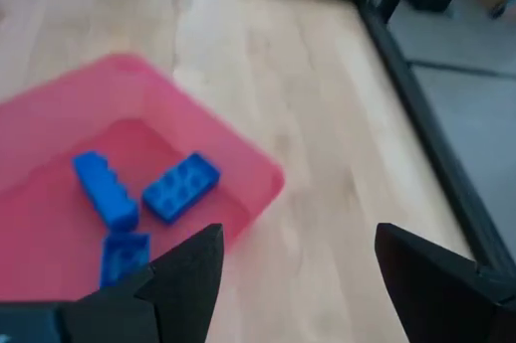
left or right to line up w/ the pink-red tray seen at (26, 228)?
Left.

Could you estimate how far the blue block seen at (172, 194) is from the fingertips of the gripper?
About 0.18 metres.

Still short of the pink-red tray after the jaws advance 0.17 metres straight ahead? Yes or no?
No.

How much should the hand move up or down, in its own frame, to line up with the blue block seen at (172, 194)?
Down by 0.05 metres.

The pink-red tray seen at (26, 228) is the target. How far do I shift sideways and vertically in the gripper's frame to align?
Left by 0.19 metres, then down by 0.06 metres.

